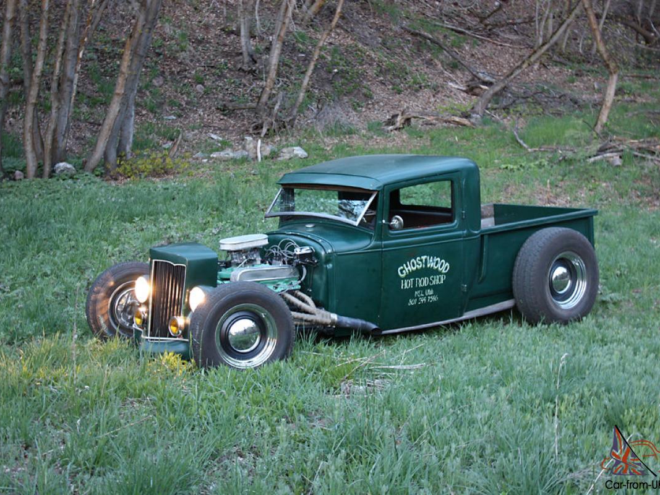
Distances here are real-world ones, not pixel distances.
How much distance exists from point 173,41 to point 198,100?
3.06 meters

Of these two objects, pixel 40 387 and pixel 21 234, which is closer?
pixel 40 387

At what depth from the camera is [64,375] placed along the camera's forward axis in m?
4.40

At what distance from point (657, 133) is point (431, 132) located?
5297 millimetres

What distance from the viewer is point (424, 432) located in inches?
147

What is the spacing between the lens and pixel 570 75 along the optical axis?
26540mm

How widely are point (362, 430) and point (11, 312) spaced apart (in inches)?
168

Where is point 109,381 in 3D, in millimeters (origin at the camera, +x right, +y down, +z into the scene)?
(-1380, 840, 4307)

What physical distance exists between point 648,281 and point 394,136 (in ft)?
33.5

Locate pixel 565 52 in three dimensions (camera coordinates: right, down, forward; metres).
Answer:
(10.15, -8.40, 29.60)

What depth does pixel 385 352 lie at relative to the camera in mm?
5340

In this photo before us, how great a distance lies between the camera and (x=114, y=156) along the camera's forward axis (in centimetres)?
1398

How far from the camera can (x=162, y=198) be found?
10.7m

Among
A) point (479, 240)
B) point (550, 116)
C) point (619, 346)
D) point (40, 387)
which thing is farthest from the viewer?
point (550, 116)

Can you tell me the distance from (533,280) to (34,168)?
33.1 feet

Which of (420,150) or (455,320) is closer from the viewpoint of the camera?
(455,320)

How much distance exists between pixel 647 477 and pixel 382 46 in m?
22.8

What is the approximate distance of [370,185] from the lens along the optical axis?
589 cm

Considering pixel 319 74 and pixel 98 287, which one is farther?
pixel 319 74

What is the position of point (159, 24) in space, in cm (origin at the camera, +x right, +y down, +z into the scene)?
(-529, -693, 2135)

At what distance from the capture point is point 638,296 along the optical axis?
759 cm

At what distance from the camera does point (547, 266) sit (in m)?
6.46

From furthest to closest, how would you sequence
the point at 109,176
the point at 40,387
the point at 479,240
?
the point at 109,176 → the point at 479,240 → the point at 40,387
